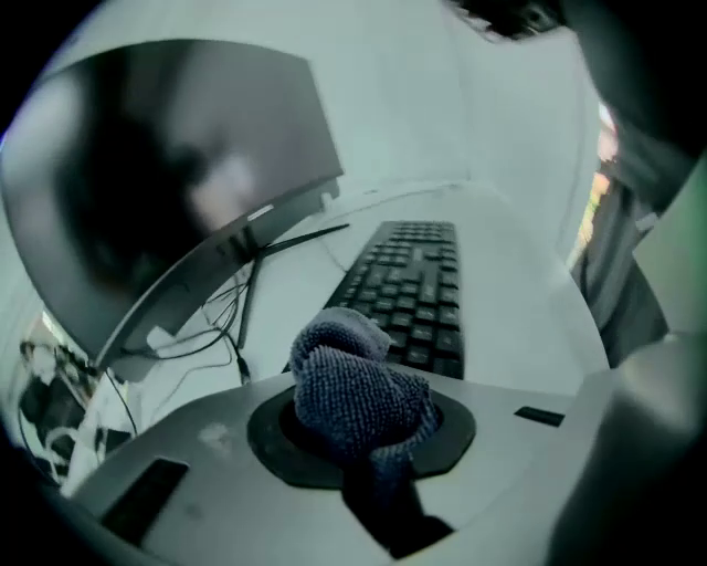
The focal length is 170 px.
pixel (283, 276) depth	27.3cm
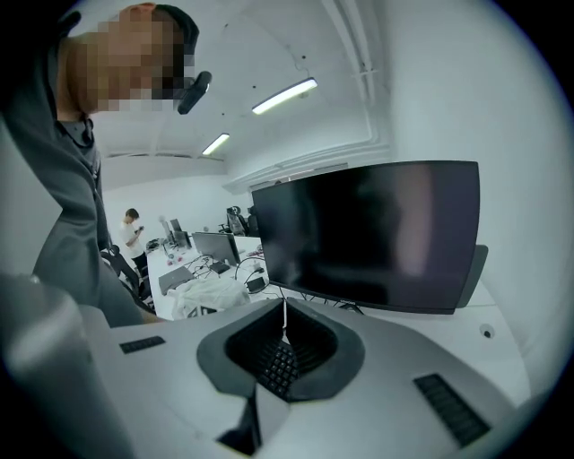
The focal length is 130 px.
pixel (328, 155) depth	262.3cm
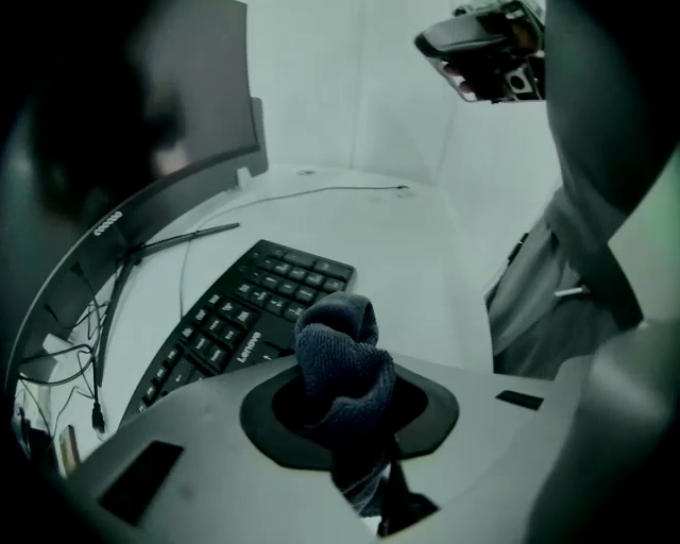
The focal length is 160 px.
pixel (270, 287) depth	13.9cm
